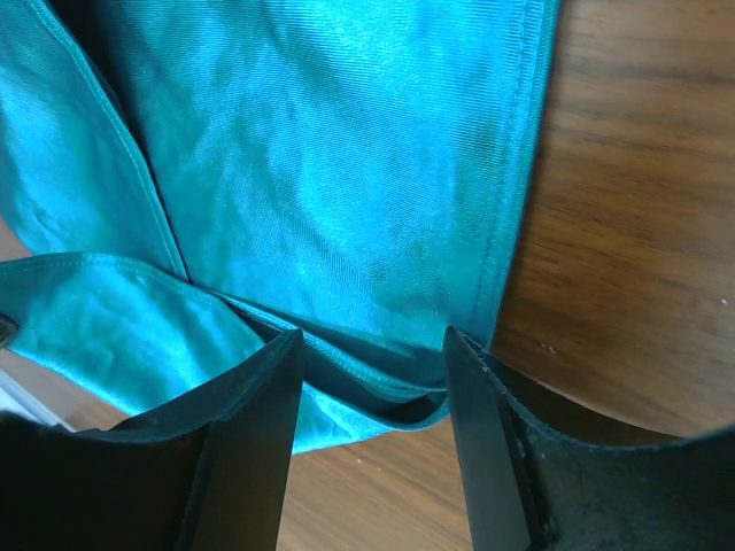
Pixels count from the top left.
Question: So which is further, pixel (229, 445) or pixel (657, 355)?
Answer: pixel (657, 355)

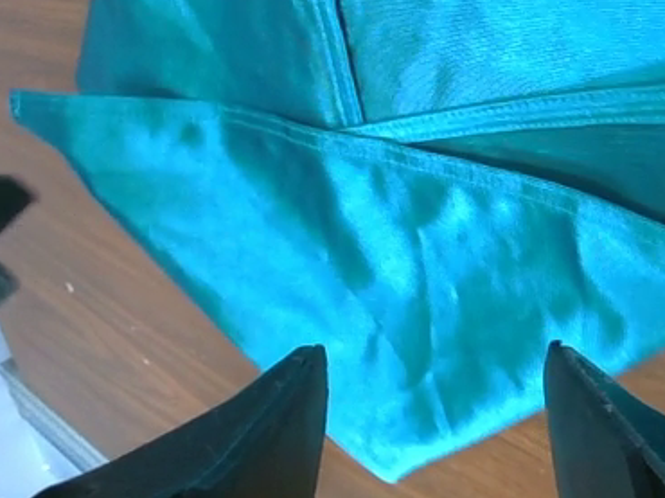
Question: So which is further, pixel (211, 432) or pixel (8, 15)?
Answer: pixel (8, 15)

